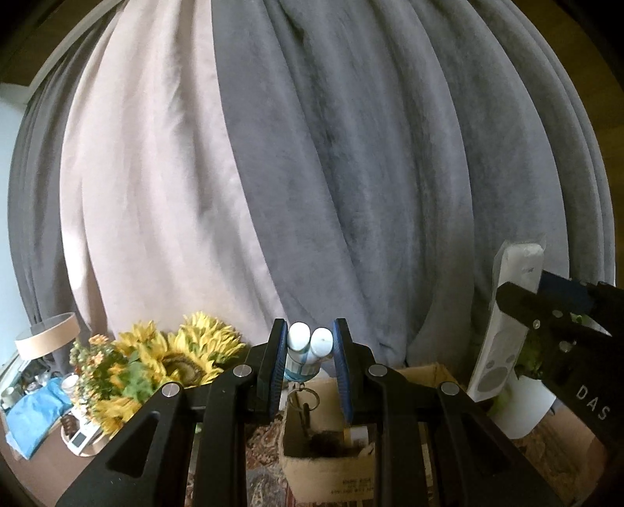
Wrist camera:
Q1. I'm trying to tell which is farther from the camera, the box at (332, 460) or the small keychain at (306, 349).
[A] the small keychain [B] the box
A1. [B]

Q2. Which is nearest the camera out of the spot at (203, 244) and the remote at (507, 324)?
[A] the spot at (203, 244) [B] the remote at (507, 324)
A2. [B]

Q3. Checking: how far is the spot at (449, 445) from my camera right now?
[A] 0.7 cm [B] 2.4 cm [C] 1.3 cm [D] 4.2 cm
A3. [D]

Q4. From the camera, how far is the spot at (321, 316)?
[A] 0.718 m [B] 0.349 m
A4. [B]

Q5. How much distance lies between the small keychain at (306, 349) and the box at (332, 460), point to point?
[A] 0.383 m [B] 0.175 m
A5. [B]

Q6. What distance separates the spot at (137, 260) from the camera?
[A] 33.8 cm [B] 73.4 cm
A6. [A]

